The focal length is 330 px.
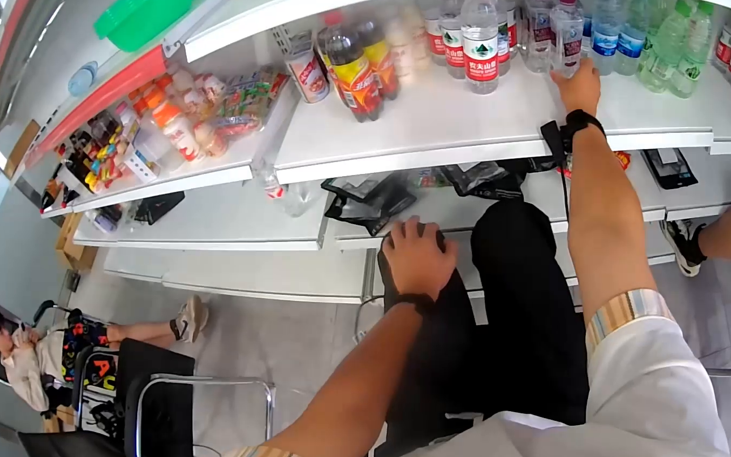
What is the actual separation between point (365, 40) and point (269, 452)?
0.592 m

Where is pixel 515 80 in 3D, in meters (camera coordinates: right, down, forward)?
(0.299, -0.300, 0.578)

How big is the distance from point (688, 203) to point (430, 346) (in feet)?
2.797

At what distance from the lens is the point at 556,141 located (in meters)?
0.442

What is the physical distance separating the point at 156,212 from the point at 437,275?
129.5 centimetres

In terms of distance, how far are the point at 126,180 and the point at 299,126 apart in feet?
2.323

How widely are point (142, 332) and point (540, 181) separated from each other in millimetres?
1828

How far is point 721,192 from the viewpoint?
56.6 centimetres

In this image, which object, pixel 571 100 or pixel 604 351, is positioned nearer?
pixel 604 351

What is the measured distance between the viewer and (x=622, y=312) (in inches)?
8.01

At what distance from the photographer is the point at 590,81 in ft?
1.433

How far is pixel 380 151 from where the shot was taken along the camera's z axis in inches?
23.08

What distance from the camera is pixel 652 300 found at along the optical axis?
19.6 centimetres

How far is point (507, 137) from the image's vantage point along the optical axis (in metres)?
0.505

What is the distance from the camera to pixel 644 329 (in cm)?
18.3

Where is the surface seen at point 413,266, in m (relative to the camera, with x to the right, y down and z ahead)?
(0.072, 0.060, 0.508)

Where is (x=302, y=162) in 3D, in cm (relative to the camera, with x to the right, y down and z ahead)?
(-12.4, -12.5, 62.8)

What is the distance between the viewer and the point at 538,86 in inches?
21.70

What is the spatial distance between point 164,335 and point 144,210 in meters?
0.613
